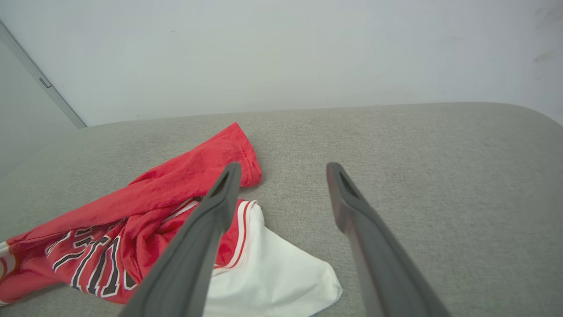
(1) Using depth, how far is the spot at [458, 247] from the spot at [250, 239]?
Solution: ~190 millimetres
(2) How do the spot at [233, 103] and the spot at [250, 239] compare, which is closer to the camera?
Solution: the spot at [250, 239]
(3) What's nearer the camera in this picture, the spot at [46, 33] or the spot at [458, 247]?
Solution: The spot at [458, 247] is nearer the lens.
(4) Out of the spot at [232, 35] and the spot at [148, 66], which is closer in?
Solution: The spot at [232, 35].
